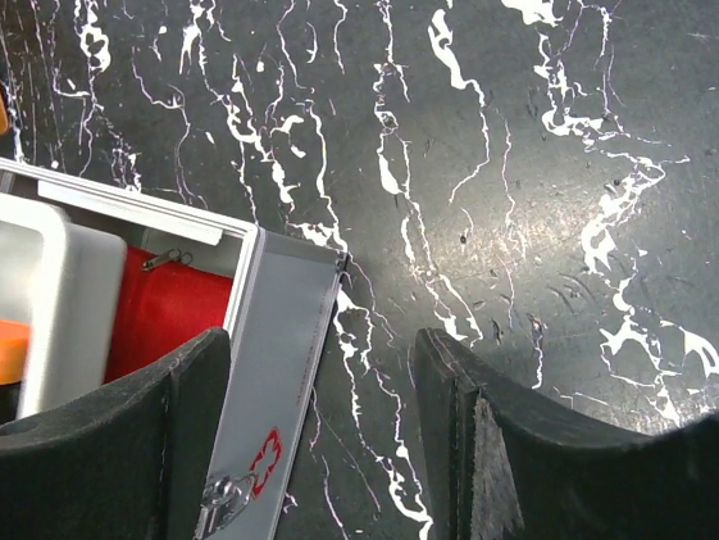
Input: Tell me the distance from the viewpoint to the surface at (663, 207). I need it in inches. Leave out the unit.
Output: 10.6
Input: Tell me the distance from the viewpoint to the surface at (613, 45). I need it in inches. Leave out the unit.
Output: 11.0
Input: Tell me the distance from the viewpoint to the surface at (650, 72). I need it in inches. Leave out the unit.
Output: 10.8
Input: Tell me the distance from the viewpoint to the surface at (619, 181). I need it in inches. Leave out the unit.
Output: 10.8
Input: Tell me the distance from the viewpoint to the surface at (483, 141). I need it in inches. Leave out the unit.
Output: 11.7
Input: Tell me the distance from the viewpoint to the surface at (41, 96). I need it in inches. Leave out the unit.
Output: 15.8
